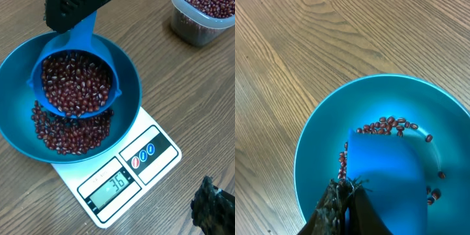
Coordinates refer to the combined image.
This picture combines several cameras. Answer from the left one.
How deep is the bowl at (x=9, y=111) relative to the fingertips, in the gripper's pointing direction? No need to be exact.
0.16 m.

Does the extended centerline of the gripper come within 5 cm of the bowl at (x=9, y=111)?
No.

